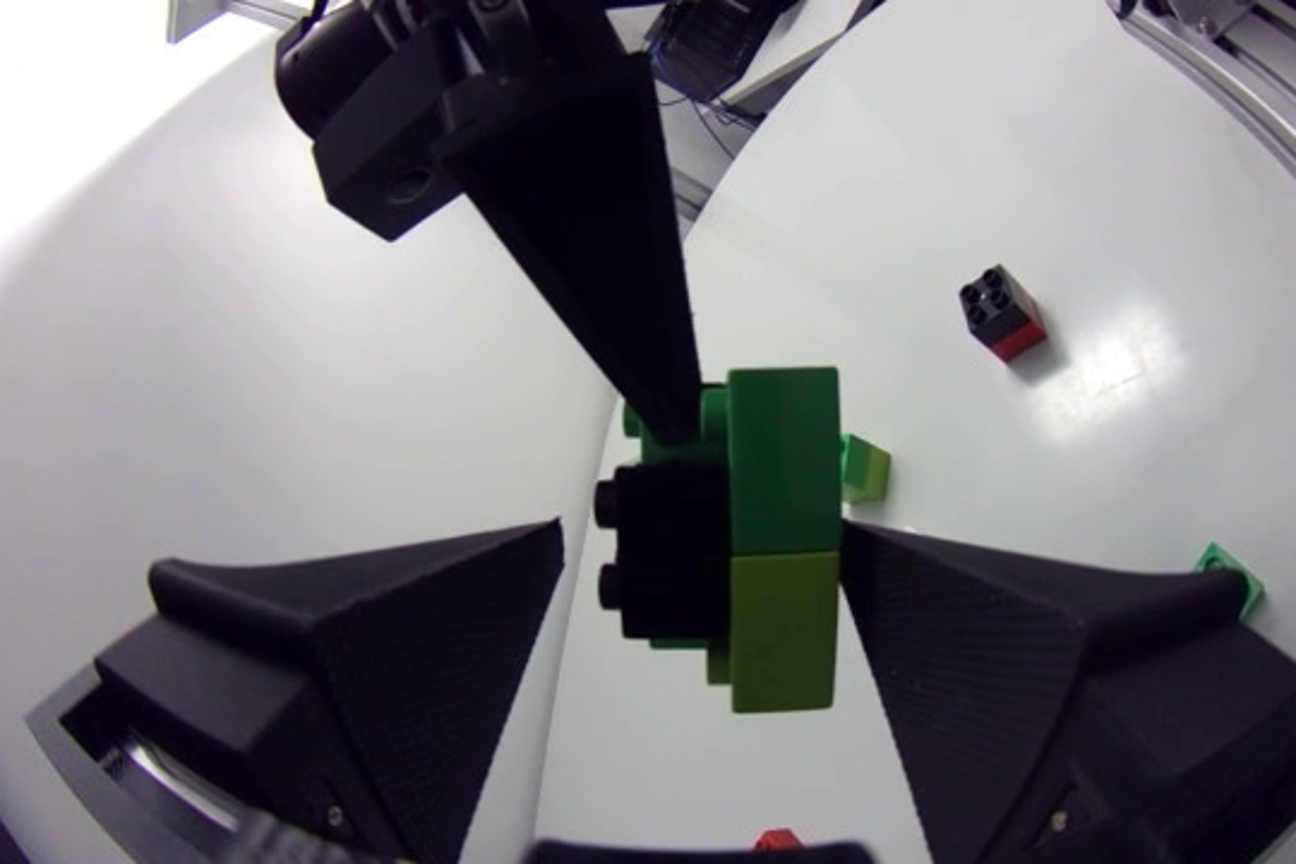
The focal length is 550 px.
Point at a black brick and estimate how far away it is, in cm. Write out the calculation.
Position in the image: (661, 558)
Endpoints: (618, 546), (728, 546)
Size in the image = 728 − 618 = 110 px
True size ≈ 1.9 cm
Distance from the camera = focal length × true size ÷ size in the image = 550 × 1.9 ÷ 110 = 9.5 cm
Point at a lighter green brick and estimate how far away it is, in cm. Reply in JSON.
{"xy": [786, 630], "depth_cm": 8.7}
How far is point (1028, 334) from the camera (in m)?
0.25
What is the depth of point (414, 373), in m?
0.78
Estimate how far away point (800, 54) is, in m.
0.86
